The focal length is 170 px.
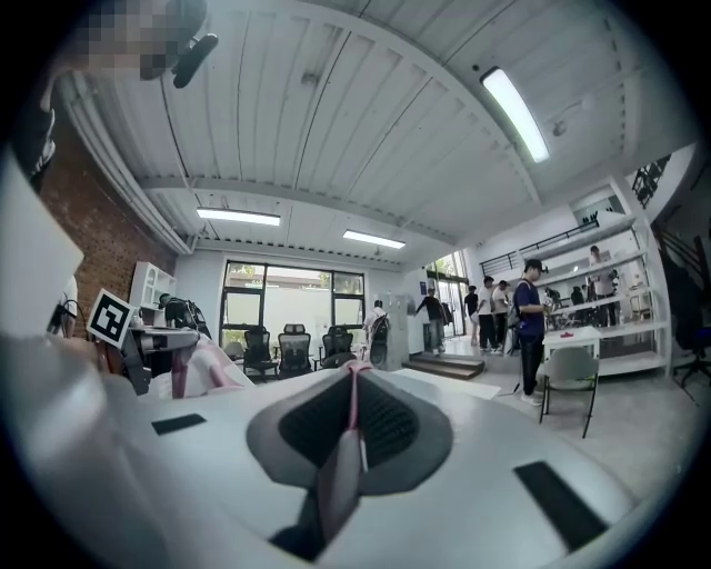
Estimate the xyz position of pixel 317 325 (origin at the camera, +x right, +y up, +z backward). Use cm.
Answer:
(-91.7, -83.8, -351.4)

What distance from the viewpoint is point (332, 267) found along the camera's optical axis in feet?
14.36

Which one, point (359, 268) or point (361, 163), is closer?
point (361, 163)

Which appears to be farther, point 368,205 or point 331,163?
point 368,205

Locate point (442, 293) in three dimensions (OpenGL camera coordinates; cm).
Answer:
(278.7, -25.2, -528.0)

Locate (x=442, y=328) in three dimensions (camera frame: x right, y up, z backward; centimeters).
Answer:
(221.2, -111.8, -412.8)

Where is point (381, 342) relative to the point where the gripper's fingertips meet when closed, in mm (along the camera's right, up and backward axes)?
(382, -908, -2649)

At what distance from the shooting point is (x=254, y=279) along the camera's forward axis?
3505 millimetres

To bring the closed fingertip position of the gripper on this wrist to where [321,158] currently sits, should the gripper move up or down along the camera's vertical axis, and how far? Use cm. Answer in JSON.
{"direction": "up", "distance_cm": 150.9}

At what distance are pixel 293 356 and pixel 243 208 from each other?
8.151 feet

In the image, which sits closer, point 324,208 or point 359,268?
point 324,208

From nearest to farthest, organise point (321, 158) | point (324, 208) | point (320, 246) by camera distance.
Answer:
point (321, 158)
point (324, 208)
point (320, 246)

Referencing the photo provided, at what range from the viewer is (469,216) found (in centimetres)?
263.8

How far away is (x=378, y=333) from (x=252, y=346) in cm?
236.8

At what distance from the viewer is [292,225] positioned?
2.87 m

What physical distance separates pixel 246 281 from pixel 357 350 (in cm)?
292.1

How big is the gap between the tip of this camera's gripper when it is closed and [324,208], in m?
2.47

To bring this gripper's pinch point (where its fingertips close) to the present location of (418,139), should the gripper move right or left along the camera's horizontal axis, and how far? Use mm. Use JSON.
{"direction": "right", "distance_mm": 621}

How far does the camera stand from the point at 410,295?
5.06m

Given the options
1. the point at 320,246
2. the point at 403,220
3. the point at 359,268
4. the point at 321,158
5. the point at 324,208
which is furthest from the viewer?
the point at 359,268

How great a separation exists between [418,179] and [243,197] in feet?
8.15

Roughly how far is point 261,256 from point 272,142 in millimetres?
2738

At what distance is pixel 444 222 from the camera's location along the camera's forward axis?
2.92 m

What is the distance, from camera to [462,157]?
1499 mm

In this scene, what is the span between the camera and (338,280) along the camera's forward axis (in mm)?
4476

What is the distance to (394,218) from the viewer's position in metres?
2.77

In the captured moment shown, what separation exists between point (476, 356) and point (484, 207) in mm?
2839
